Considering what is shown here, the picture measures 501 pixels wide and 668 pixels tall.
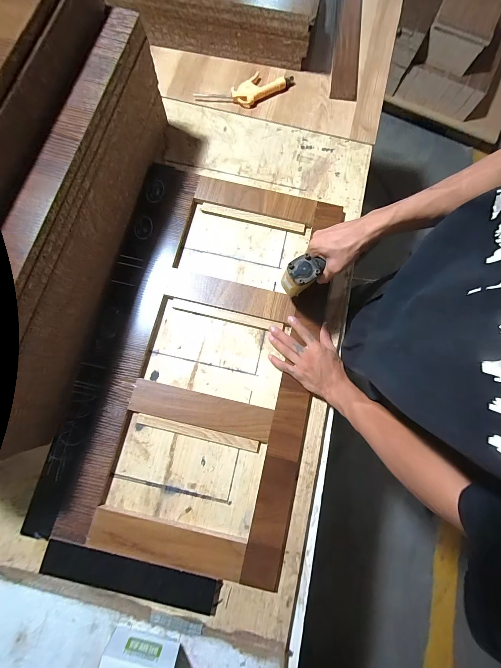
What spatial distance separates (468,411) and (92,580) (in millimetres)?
613

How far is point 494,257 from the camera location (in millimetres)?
246

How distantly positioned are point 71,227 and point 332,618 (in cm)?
183.7

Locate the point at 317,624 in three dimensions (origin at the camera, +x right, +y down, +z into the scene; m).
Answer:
(0.306, 1.325, 1.213)

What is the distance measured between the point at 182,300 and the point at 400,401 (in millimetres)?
424

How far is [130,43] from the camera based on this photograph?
0.451 meters

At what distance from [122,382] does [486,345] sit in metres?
0.535

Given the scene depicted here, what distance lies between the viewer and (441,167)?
5.562ft

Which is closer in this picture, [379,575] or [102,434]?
[102,434]

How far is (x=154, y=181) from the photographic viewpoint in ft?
1.987

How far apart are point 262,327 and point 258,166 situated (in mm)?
394

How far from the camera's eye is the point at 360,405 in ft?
1.381

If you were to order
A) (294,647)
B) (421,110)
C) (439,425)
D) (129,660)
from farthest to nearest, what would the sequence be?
(421,110) > (294,647) > (129,660) > (439,425)

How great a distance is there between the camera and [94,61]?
0.429 m

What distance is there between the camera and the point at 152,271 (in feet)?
1.820

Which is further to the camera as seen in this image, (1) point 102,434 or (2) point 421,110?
(2) point 421,110

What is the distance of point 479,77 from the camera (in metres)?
1.482

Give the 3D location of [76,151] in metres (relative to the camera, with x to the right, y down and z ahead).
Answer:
(-0.263, -0.275, 0.399)

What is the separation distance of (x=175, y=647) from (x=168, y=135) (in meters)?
1.012

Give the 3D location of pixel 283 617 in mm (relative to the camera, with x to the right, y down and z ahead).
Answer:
(56, 487, 456)

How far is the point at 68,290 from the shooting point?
45.1 cm

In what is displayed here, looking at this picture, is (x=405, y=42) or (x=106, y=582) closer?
(x=106, y=582)

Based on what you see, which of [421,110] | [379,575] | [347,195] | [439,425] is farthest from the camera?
[421,110]
